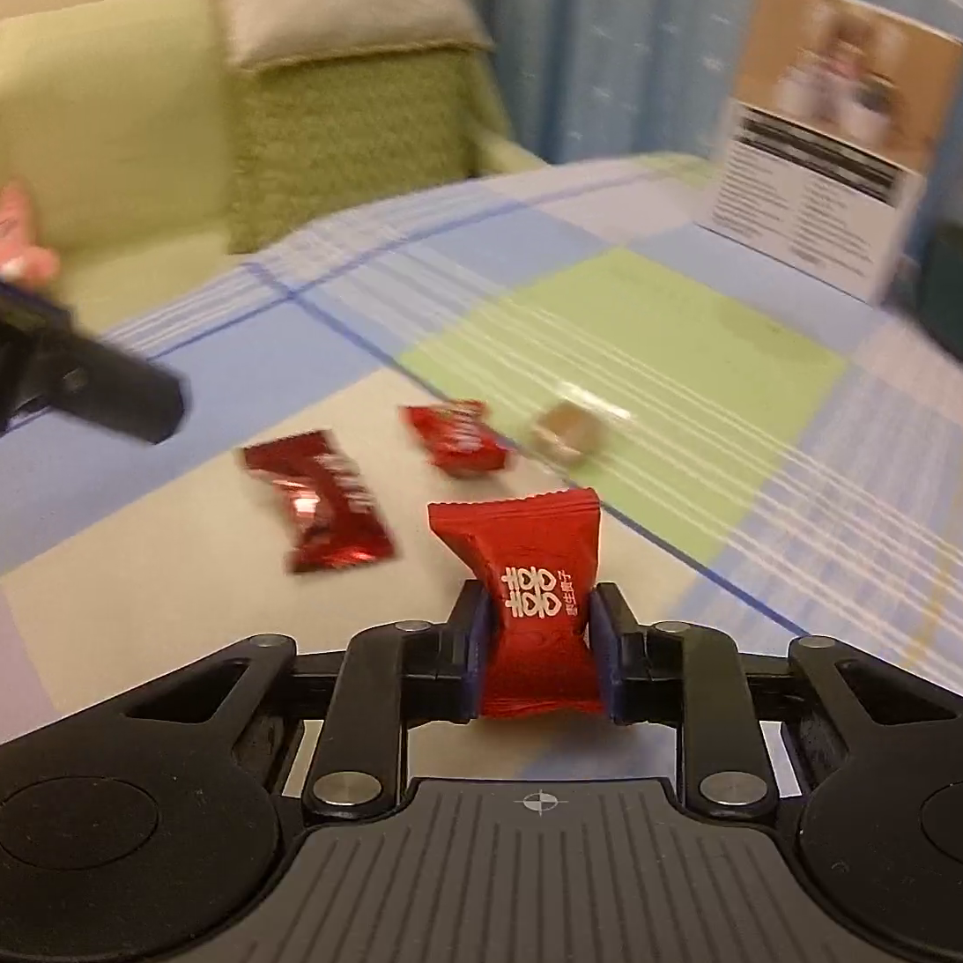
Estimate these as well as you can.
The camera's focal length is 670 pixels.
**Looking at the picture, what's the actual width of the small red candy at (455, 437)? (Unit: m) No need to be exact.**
About 0.02 m

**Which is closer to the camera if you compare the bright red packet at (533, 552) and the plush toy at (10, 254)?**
The bright red packet

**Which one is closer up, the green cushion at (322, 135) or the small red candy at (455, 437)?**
The small red candy

